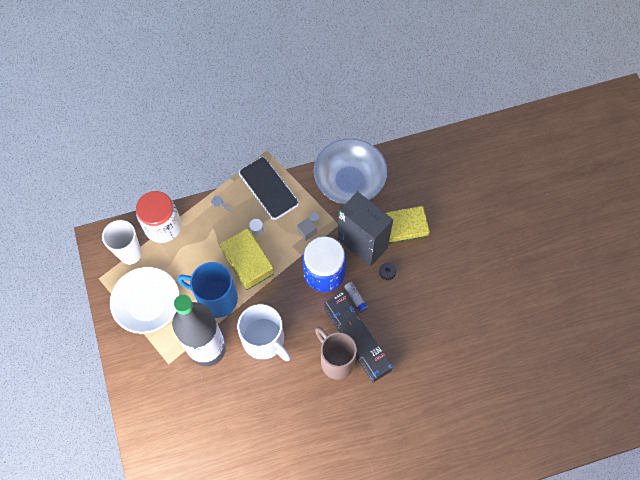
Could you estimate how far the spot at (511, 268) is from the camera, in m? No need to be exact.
1.7
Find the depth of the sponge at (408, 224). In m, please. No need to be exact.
1.7
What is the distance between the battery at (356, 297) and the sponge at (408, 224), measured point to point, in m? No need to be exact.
0.2
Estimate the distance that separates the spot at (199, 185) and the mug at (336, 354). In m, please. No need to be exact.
1.2
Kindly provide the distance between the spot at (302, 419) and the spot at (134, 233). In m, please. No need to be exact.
0.5
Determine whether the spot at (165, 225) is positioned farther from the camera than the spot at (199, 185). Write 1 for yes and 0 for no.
0
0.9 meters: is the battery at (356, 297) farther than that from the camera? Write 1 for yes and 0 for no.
1
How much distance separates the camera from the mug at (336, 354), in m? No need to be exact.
1.6
